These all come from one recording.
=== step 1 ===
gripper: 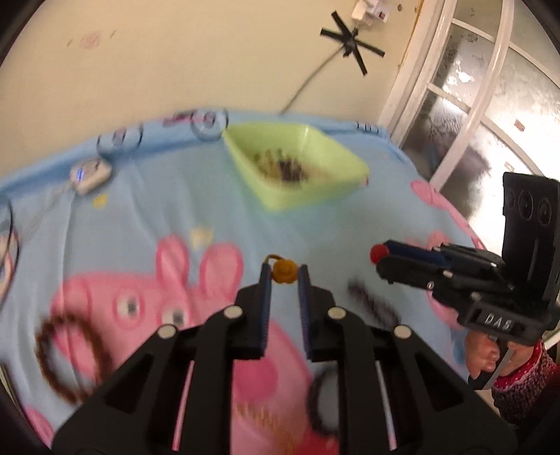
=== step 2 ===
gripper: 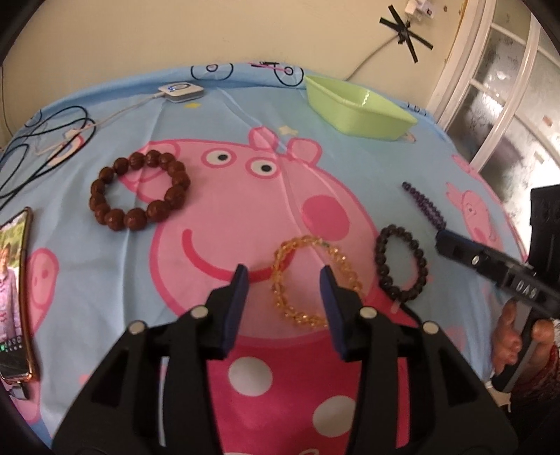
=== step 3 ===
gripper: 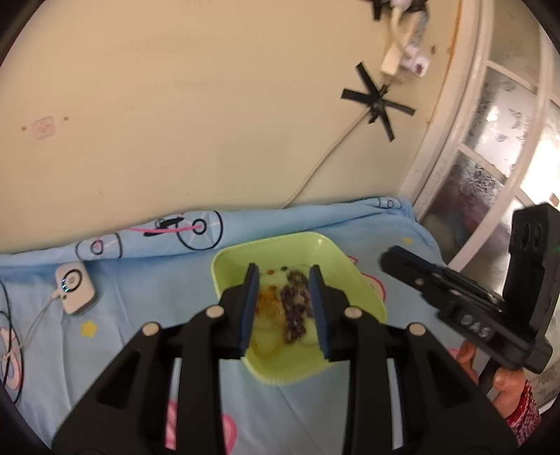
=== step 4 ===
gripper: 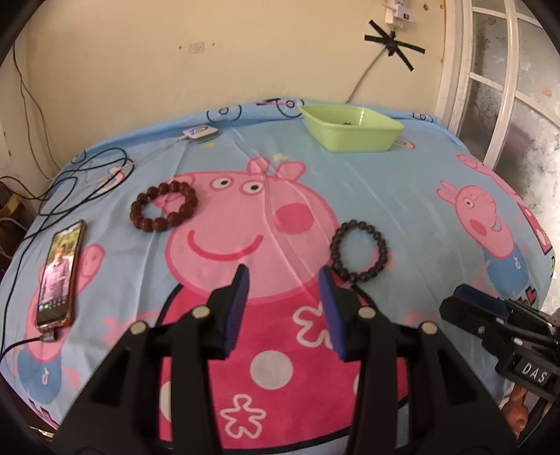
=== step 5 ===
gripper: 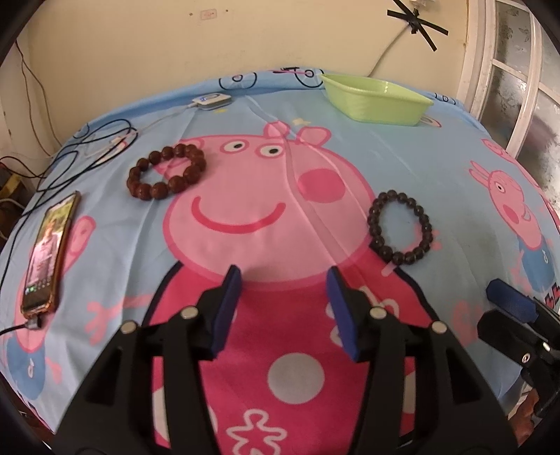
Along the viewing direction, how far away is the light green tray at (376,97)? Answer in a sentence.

Relative to the camera, the light green tray at (376,97) sits at a depth of 24.5 cm.

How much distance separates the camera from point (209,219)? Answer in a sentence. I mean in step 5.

Measured from the camera, point (209,219) is 15.9 cm away.

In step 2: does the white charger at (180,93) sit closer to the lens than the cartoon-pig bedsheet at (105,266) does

No

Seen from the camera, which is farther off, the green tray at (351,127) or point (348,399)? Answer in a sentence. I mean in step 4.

Of the green tray at (351,127) and point (348,399), the one sitting further away is the green tray at (351,127).

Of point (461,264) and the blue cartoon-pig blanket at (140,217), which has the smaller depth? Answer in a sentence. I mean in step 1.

Of point (461,264) and the blue cartoon-pig blanket at (140,217), the shallower in depth is point (461,264).

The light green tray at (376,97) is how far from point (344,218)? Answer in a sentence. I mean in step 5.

The light green tray at (376,97) lies at a distance from point (344,218) of about 21.1 cm.

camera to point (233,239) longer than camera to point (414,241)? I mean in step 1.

No

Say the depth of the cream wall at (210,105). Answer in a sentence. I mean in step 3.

The camera's distance to the cream wall at (210,105) comes out to 21.9 cm.

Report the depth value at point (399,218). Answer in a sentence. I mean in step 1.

The estimated depth of point (399,218) from the camera is 31.8 cm.

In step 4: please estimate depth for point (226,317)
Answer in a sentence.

Point (226,317) is at a depth of 7.6 cm.

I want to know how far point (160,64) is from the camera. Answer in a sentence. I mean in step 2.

Point (160,64) sits 28.6 cm from the camera.

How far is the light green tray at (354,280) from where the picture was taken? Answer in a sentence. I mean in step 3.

The light green tray at (354,280) is at a depth of 27.2 cm.

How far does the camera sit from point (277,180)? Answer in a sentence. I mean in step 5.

The distance between the lens and point (277,180) is 18.9 cm.

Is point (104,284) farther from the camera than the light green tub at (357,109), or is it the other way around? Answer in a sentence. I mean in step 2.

Comparing point (104,284) with the light green tub at (357,109), the object at greater depth is the light green tub at (357,109).

